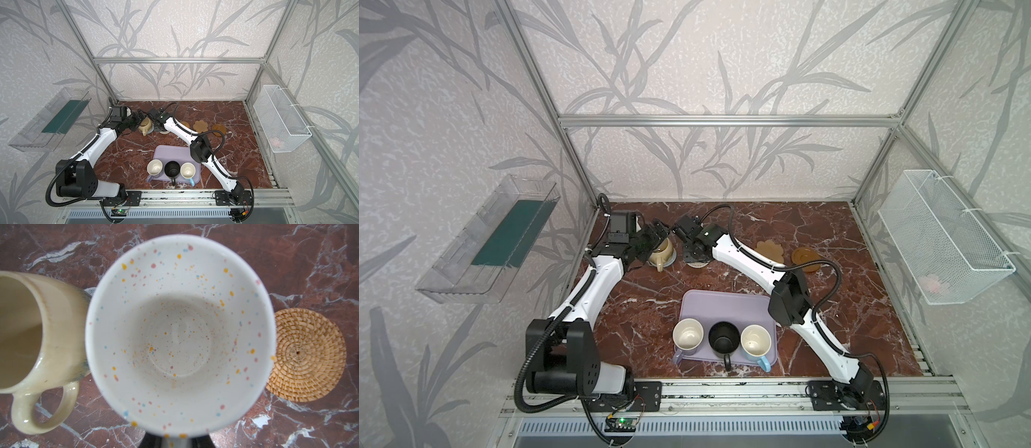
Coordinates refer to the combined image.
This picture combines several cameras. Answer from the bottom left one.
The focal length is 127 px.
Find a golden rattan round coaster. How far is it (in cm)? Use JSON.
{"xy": [306, 355], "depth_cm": 15.4}
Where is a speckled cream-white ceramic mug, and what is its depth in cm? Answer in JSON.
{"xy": [178, 332], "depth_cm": 13.5}
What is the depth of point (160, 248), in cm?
6.4
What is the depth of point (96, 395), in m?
0.186
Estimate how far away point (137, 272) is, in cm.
7.0
